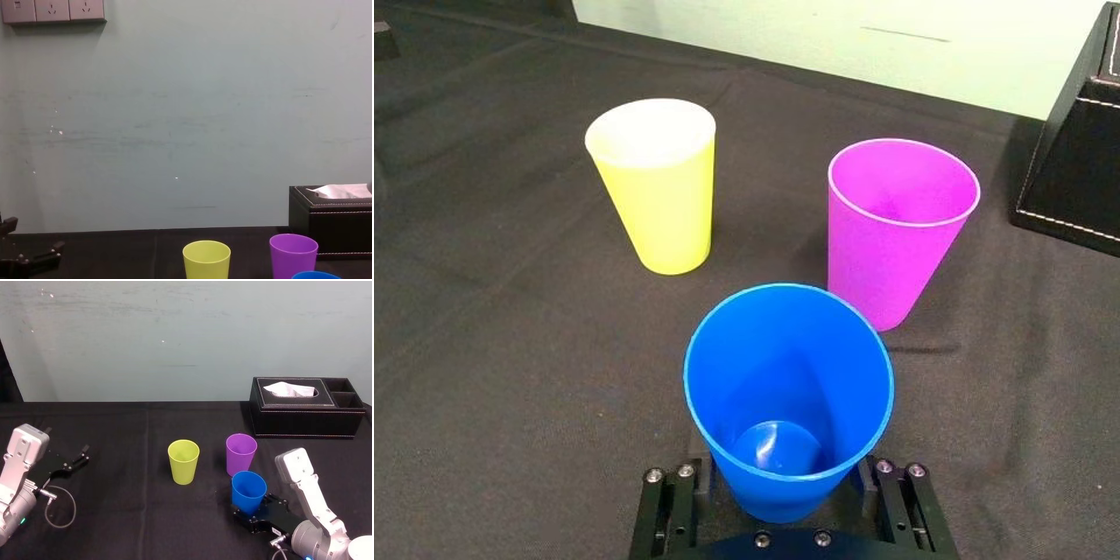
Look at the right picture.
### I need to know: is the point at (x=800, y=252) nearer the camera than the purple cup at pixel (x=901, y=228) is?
no

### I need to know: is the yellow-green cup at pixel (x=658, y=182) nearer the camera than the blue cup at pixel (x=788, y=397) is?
no

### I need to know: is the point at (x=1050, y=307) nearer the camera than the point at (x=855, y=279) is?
no

